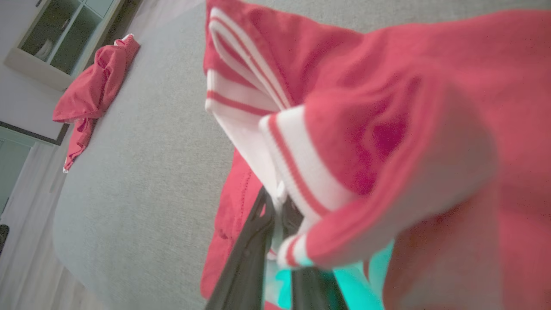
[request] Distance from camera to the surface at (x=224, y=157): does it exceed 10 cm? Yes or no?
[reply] yes
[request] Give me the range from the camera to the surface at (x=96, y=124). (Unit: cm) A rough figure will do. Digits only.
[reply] 41
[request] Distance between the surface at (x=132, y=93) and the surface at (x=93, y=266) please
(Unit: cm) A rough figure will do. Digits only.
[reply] 28
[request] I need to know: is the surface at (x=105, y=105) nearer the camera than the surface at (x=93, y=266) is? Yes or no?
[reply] no
